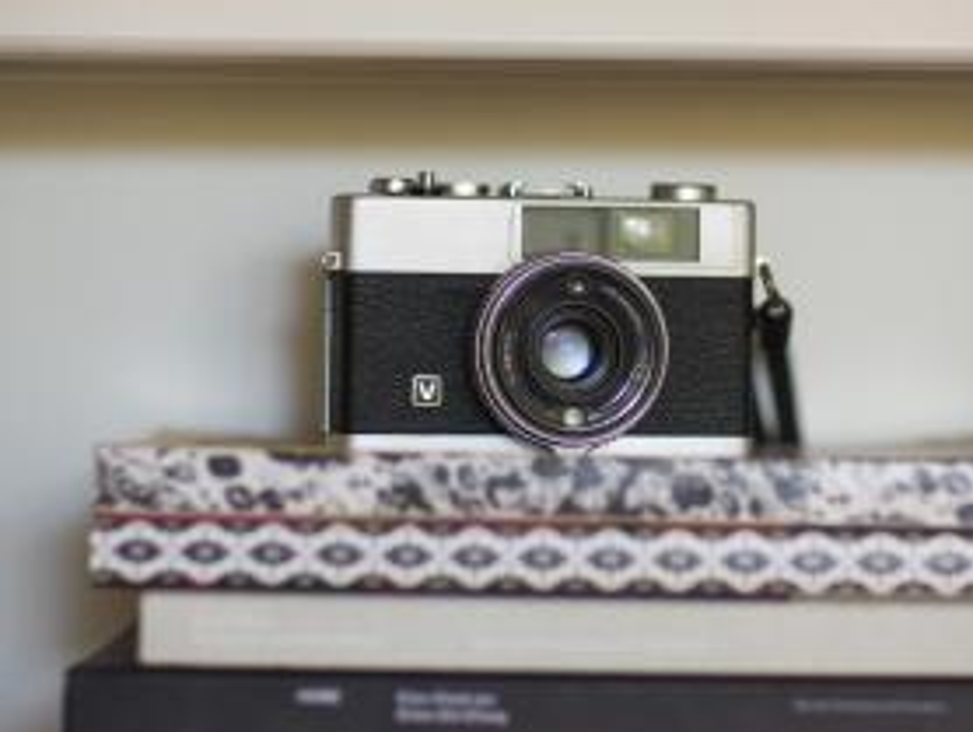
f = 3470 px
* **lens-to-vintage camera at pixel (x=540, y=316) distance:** 0.96 m
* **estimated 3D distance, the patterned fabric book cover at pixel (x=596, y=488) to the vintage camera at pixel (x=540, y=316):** 0.05 m
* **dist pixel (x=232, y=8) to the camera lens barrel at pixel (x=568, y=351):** 0.13 m
